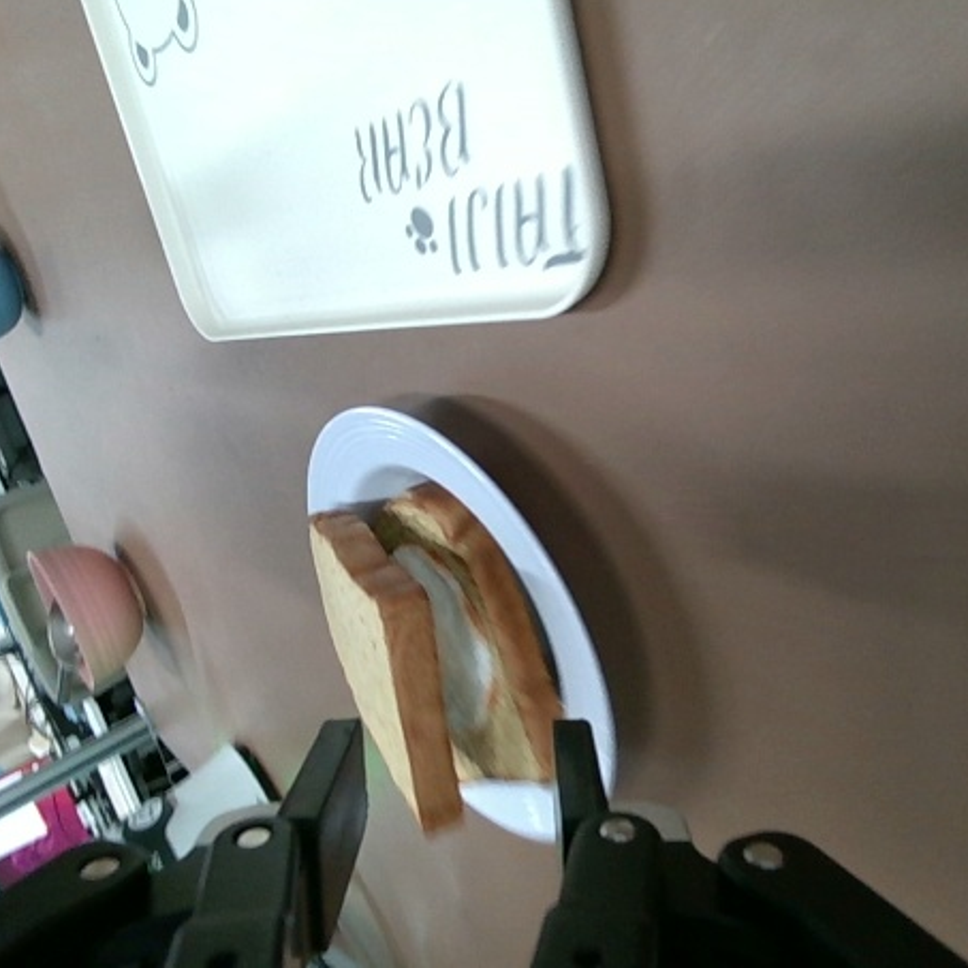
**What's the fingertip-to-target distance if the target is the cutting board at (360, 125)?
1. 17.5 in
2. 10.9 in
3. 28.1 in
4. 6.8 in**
2

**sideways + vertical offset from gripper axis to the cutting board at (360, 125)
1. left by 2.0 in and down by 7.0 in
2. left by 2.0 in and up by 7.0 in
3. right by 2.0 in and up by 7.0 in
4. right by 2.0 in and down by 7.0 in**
2

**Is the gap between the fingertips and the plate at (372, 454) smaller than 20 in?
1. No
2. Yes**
2

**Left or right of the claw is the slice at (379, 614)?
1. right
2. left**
2

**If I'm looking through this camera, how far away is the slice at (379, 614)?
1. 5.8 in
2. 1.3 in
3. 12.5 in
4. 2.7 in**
3

